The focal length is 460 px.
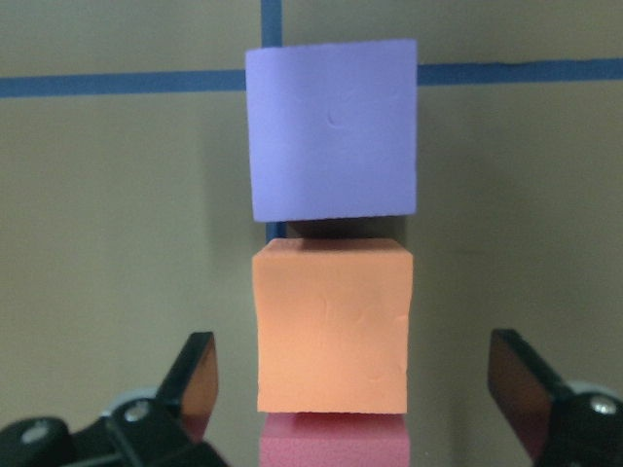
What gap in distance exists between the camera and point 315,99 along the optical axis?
0.525 feet

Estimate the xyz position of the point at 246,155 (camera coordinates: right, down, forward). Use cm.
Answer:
(-3.6, -3.8, 22.6)

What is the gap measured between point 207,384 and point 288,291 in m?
0.049

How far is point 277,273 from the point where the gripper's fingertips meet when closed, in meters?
0.037

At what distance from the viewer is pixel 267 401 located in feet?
0.578

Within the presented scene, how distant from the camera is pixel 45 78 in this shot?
0.745ft

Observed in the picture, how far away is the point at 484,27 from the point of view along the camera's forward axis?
214mm

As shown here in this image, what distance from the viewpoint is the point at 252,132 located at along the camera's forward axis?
163mm

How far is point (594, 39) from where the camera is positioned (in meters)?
0.212

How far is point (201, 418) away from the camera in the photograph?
12.6cm

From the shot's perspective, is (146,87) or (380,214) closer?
(380,214)

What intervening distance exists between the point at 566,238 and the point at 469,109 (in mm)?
79

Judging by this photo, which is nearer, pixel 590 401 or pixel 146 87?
pixel 590 401

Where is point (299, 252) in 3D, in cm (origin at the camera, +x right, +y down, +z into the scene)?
(-0.8, 0.8, 17.7)

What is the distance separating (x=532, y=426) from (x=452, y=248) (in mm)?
119

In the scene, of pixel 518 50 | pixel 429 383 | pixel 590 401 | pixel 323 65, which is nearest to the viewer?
pixel 590 401

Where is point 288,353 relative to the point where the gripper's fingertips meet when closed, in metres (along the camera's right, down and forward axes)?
(-0.023, 0.008, 0.016)

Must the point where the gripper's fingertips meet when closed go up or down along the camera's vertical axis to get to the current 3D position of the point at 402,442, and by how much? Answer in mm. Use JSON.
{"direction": "down", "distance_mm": 43}

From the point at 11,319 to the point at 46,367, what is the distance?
0.104 feet

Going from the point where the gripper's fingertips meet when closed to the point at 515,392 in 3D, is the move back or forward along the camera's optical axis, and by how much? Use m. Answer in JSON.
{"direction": "back", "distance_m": 0.034}

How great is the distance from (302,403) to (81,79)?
0.188m

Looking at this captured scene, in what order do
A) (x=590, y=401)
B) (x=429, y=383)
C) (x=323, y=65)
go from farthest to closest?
(x=429, y=383) → (x=323, y=65) → (x=590, y=401)

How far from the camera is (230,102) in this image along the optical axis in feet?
0.735

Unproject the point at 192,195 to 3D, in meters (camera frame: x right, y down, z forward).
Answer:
(-0.064, -0.019, 0.230)

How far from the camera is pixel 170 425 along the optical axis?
0.094 meters

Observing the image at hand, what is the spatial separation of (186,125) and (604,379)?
0.246 m

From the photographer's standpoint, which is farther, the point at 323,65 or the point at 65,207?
the point at 65,207
